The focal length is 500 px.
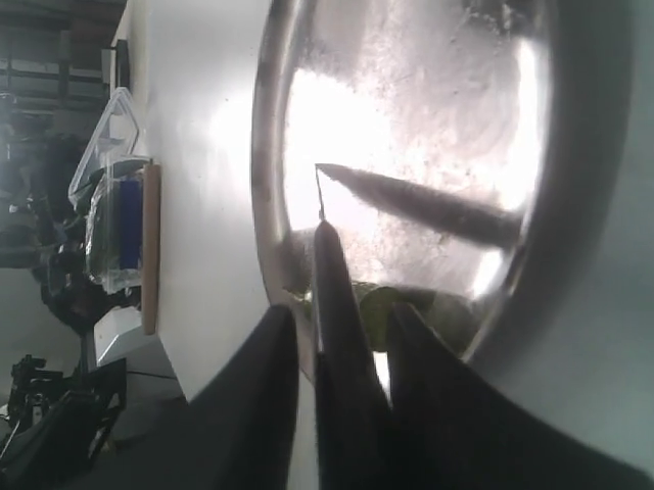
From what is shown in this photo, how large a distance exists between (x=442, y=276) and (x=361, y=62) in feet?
0.39

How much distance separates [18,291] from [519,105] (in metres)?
2.44

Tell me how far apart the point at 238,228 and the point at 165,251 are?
345 mm

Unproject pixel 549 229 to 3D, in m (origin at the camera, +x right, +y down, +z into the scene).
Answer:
(0.067, 0.002, 0.152)

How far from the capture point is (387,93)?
22.6 cm

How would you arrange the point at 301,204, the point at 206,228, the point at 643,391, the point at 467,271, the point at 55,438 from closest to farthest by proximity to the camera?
the point at 643,391 < the point at 467,271 < the point at 301,204 < the point at 55,438 < the point at 206,228

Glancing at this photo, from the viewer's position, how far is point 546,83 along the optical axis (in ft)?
0.51

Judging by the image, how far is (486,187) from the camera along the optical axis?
0.567 feet

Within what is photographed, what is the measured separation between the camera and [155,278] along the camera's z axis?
787 millimetres

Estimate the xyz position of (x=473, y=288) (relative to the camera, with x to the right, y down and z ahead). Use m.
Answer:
(0.052, 0.023, 0.178)

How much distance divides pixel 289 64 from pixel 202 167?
254 mm

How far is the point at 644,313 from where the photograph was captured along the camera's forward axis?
13.1cm

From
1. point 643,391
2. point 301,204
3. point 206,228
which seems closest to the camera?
point 643,391

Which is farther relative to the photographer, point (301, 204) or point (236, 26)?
point (236, 26)

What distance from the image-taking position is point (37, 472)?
0.36 meters

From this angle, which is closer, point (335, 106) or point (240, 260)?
point (335, 106)

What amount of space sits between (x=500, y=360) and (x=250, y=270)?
0.840 ft

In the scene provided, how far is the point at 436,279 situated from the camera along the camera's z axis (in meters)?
0.19

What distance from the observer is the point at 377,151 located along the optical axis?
0.23 meters

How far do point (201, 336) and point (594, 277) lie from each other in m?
0.45

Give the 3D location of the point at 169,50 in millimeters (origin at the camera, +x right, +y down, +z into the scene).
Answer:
(-235, -258, 760)

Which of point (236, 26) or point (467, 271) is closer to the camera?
point (467, 271)

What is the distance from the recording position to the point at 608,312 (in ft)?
0.46
